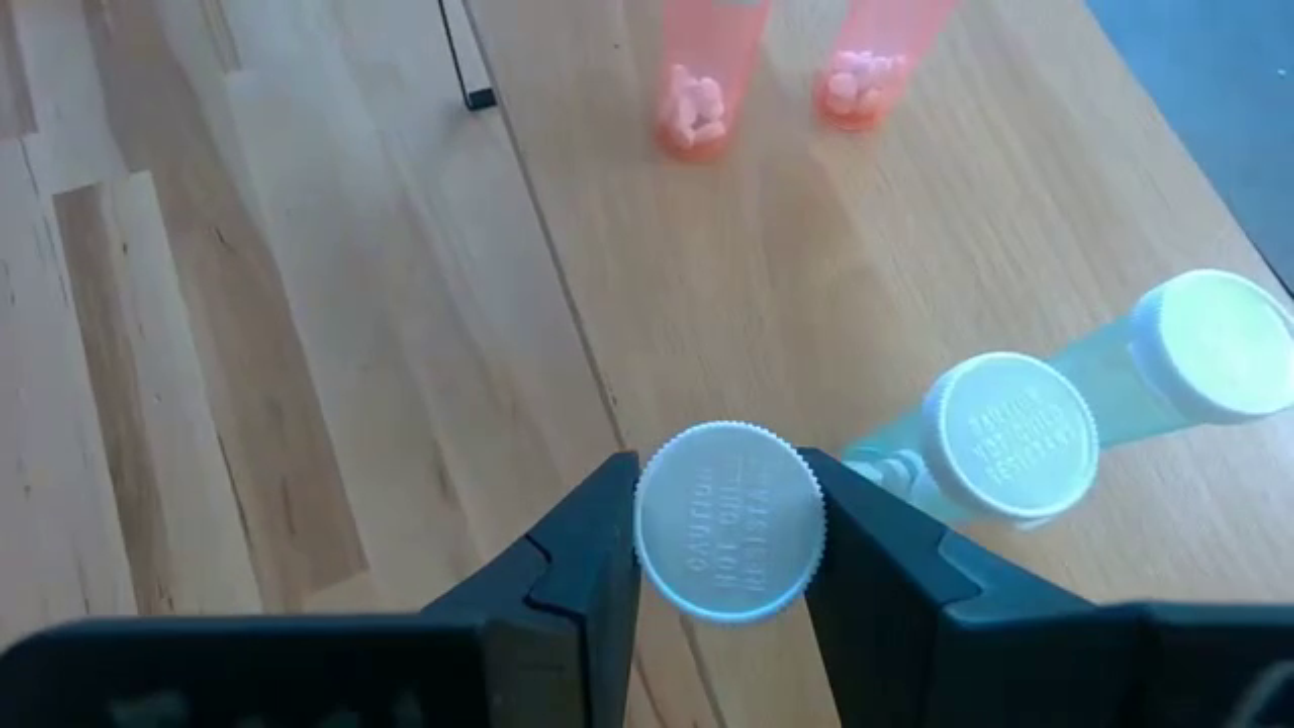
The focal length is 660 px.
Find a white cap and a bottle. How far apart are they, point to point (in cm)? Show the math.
White cap: at (730, 518), depth ≈ 8.9 cm
Bottle: at (1183, 365), depth ≈ 10.7 cm
Offset in the image plane ≈ 8.0 cm
Depth offset = 10.7 − 8.9 = 1.8 cm
Distance = √(offset in the image plane² + depth offset²) = √(8.0² + 1.8²) = 8.2 cm
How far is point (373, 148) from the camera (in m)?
0.336
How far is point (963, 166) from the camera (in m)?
0.190
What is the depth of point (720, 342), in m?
0.167
